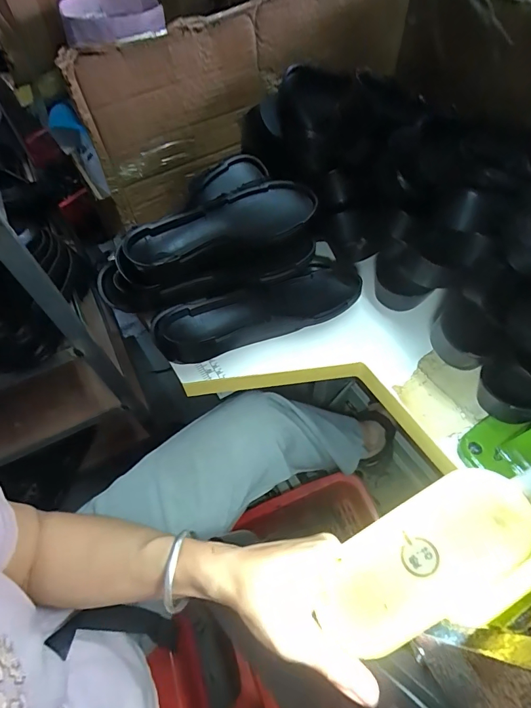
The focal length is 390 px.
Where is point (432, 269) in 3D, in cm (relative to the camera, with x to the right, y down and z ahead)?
(18.6, -9.4, 43.5)

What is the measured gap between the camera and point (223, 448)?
20.95 inches

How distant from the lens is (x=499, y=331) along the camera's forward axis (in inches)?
14.92

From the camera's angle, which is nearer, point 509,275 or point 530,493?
point 530,493

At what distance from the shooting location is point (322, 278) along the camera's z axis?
1.756 feet

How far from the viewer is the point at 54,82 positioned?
2.822 feet

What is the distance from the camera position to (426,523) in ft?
0.449

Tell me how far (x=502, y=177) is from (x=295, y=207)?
24.7 cm

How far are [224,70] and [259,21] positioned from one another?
2.96 inches

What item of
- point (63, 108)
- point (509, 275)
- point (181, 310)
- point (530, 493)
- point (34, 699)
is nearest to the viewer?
point (530, 493)

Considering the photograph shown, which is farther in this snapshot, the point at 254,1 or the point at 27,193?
the point at 27,193

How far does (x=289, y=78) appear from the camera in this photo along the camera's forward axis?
0.528 meters

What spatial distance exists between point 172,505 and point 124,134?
0.512 meters

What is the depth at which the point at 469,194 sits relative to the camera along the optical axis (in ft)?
1.236

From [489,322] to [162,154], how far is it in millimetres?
461

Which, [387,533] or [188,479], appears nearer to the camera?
[387,533]

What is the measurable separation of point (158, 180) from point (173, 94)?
0.109 m

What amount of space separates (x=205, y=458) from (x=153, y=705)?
0.842 feet

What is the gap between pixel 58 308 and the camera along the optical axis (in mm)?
565

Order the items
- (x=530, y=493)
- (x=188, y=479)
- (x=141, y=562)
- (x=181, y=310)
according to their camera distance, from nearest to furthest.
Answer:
(x=530, y=493) → (x=141, y=562) → (x=181, y=310) → (x=188, y=479)

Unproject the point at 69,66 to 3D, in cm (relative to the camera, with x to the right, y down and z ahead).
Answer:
(-20.9, -30.6, 41.6)

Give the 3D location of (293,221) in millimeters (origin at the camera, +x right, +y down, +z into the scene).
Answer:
(37, -175, 515)

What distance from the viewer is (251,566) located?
0.268 metres
